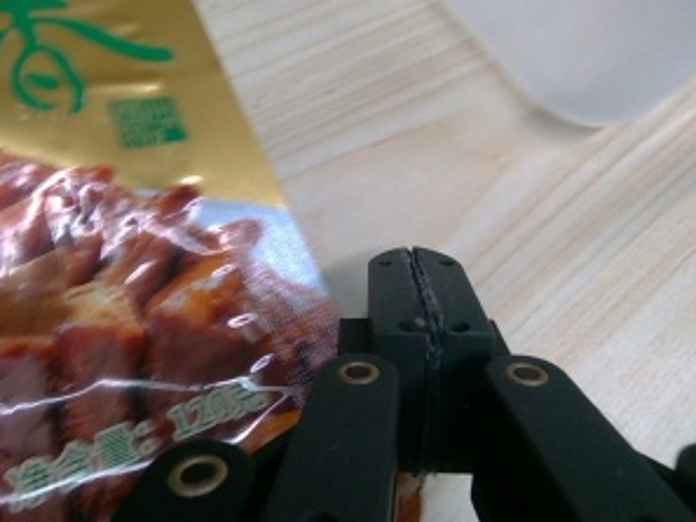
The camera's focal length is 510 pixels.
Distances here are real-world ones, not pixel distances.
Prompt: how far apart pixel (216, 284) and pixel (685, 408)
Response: 11cm

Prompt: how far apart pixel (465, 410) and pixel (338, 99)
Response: 9cm

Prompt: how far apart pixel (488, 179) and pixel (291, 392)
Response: 8cm

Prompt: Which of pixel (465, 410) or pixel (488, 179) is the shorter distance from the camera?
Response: pixel (465, 410)

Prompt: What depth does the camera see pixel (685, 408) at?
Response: 12cm

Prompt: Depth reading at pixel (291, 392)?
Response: 9cm

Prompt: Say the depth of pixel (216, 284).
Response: 11cm

